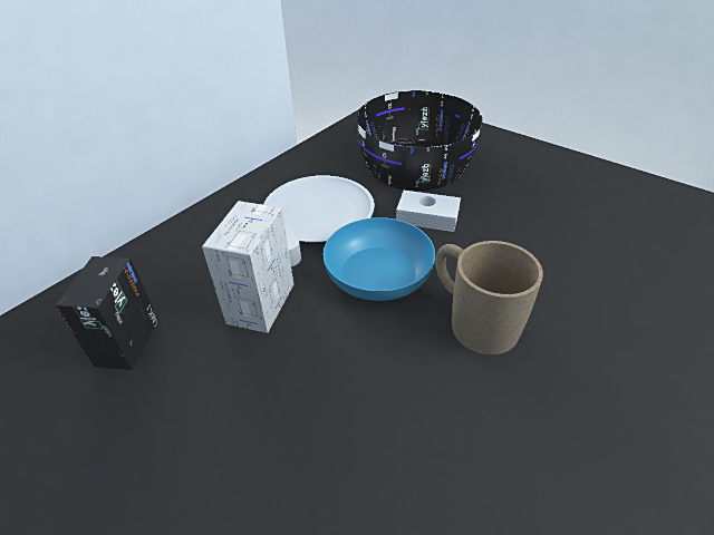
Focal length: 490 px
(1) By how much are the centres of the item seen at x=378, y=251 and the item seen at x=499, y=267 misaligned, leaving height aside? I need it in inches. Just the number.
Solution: 5.0
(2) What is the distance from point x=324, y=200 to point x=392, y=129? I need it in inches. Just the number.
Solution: 7.1
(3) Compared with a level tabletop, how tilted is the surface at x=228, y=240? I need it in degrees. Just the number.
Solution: 0
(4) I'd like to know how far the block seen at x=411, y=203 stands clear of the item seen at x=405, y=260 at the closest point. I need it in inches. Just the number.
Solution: 1.3
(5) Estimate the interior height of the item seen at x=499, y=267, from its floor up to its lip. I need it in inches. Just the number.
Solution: 3.0
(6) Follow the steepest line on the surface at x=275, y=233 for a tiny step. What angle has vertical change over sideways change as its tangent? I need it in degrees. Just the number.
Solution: 90
